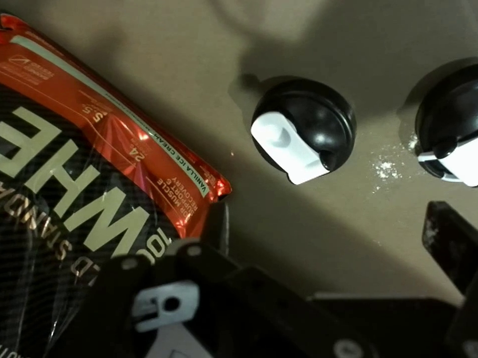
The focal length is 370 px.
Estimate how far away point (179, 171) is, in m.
0.369
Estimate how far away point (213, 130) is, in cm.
38.0
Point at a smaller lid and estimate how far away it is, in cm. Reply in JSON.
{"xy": [321, 107], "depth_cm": 30.1}
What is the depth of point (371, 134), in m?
0.327
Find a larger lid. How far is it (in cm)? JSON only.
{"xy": [474, 97], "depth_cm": 25.8}
